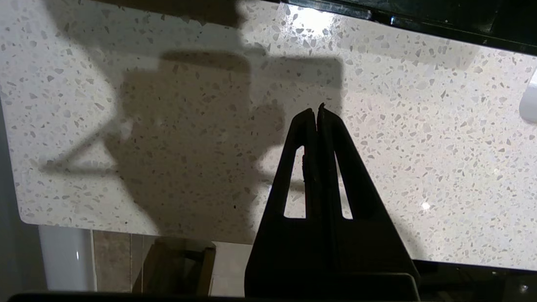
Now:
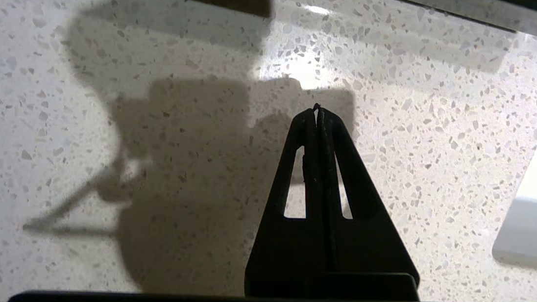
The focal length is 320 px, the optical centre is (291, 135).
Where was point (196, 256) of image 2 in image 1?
[220, 110]
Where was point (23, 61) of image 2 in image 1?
out of view
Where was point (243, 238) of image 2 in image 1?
[266, 89]
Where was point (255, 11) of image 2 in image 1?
out of view
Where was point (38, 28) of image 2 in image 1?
out of view
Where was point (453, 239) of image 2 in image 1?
[480, 92]
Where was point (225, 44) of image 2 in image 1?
out of view
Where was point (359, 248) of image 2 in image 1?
on the gripper
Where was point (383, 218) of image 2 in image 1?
on the gripper
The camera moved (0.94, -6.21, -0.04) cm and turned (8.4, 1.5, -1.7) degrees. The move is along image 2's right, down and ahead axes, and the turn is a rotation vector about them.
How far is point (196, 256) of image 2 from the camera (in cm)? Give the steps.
Match in image 1: (220, 110)
Lens distortion: small
Without the rotation = (220, 110) rotated by (-8.4, -1.5, 1.7) degrees = (211, 155)
Disparity in y = 155 - 256 = -101 px
Pixels from centre = 155 - 135 = 20 px
Depth = (focal length · move down - pixels from centre · move ahead) / disparity = (320 · (-6.21) - 20 · (-0.04)) / (-101) = (-1987.2 - (-0.8)) / (-101) = -1986.4 / (-101) = 19.7 cm
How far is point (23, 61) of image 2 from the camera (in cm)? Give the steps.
Match in image 1: out of view, so can't triangulate
Depth ≈ 15.5 cm
